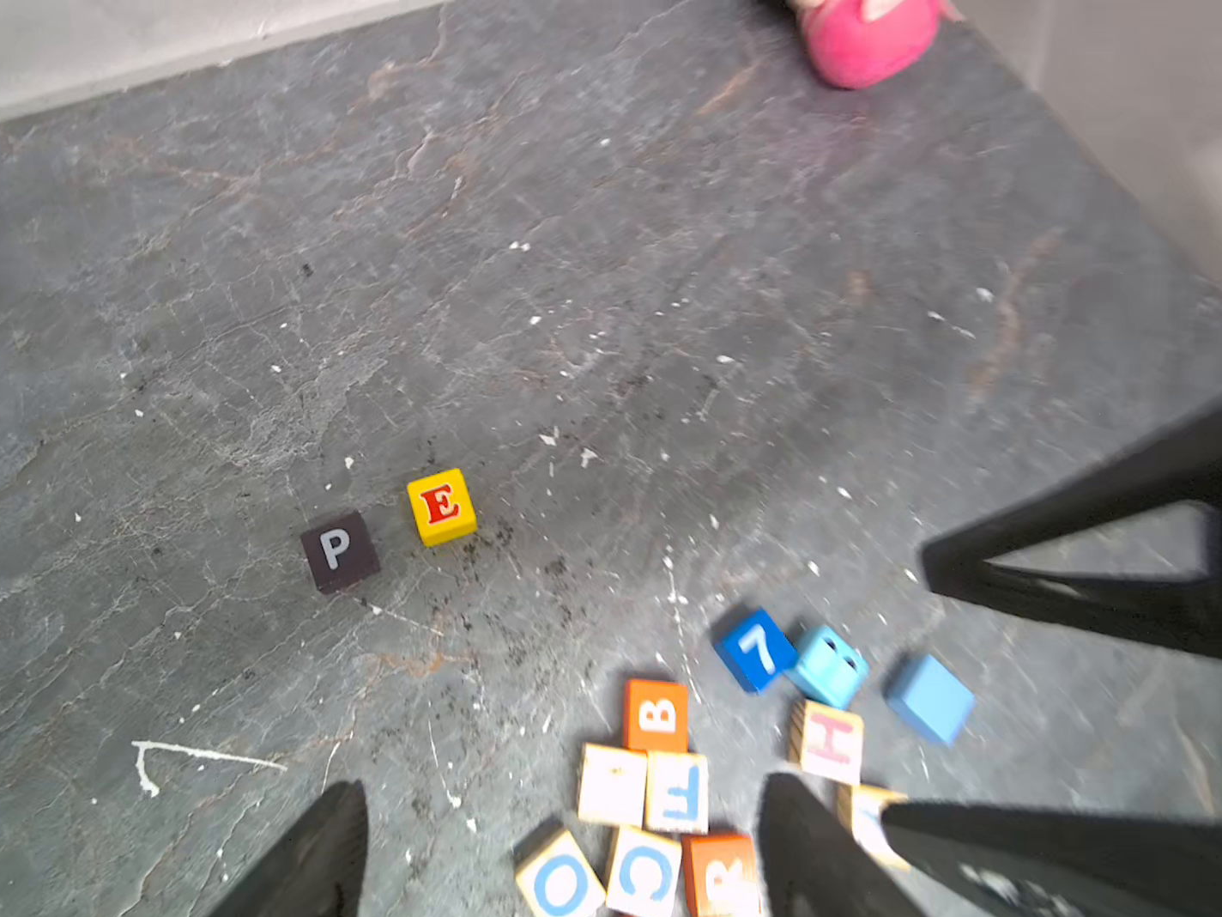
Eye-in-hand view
Q: What's the grasp width for the plain wooden block near (x=612, y=770)?
A: 30 millimetres
Q: Kindly provide the distance between the plain wooden block near (x=612, y=770) and the blue cube near (x=927, y=695).
A: 170 millimetres
Q: Depth estimate for the blue cube near (x=927, y=695), please.
A: 298 millimetres
